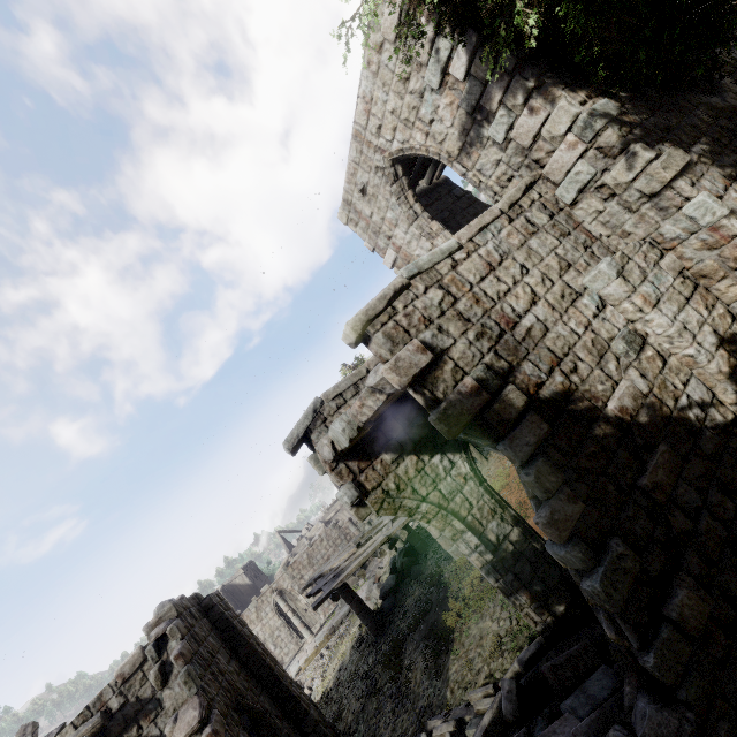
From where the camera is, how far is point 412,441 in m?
7.76

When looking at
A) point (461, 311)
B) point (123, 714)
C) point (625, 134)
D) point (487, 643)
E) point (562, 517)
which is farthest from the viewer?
point (123, 714)

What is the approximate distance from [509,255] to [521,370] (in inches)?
81.5

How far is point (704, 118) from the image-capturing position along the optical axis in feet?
21.0

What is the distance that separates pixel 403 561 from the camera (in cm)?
1591

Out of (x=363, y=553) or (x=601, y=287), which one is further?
(x=363, y=553)

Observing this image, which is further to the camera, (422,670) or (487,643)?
(422,670)

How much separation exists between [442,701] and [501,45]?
13.3 metres

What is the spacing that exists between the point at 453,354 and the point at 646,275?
358 centimetres

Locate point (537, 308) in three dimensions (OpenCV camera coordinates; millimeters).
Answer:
(2582, -925, 5641)

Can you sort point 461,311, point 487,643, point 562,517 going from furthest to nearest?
point 487,643 > point 461,311 > point 562,517

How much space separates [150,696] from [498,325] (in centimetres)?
1343

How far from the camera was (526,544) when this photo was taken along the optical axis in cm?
735

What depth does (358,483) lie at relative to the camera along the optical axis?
7.21m

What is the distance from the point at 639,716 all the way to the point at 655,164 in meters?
7.04

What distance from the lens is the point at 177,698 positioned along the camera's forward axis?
23.7ft

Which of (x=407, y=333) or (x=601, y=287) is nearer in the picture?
(x=407, y=333)

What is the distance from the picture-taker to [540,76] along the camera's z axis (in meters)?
5.94

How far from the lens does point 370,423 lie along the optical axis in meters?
6.31

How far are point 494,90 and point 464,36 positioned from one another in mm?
980

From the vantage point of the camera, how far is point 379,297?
5141mm

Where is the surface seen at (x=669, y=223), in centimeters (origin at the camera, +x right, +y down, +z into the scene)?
(479, -230, 586)

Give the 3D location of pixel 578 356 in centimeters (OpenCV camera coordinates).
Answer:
(309, -18, 541)
